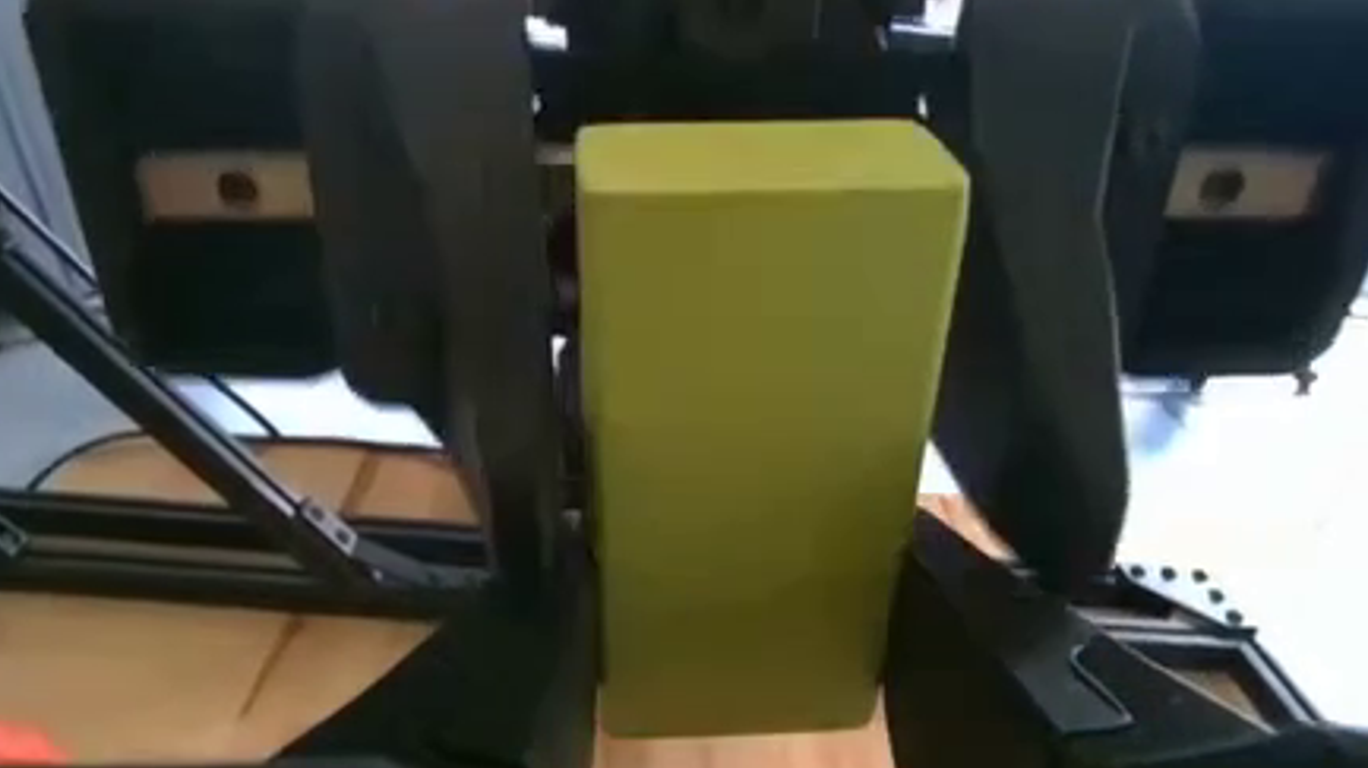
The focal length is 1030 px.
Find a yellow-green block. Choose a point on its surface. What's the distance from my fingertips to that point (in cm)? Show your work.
Where the fingertips would meet: at (729, 557), depth: about 10.9 cm
Yellow-green block: at (775, 232), depth: about 7.8 cm
Forward = object depth - fingertip depth = 7.8 - 10.9 = -3.1 cm
Right of the fingertips: about 0.1 cm
Down from the fingertips: about -3.0 cm
Distance = sqrt(forward^2 + right^2 + down^2) = sqrt((-3.1)^2 + 0.1^2 + (-3.0)^2) = 4.3 cm
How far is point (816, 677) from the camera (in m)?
0.102
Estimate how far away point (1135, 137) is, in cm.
13.5
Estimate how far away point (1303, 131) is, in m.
0.144
